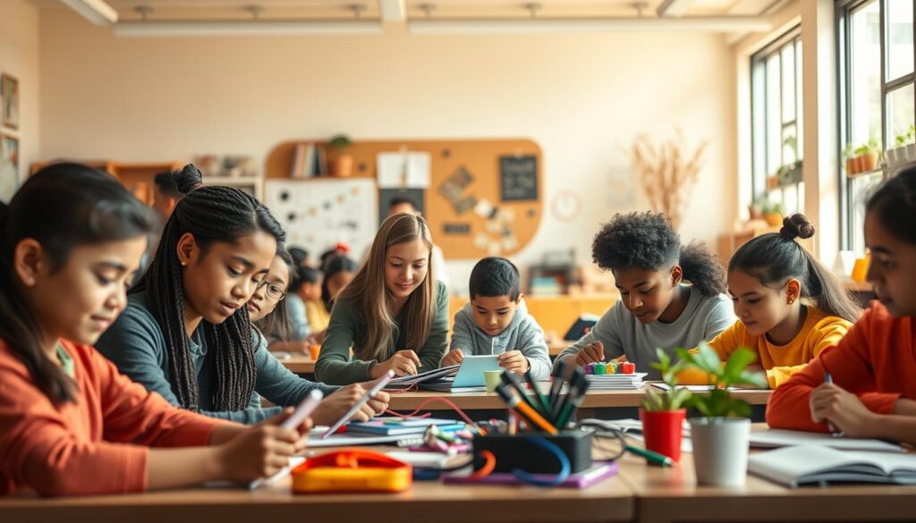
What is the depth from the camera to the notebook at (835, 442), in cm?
163.4
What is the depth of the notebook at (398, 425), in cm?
183.4
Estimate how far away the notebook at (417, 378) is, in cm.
257.4
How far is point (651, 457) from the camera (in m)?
1.45
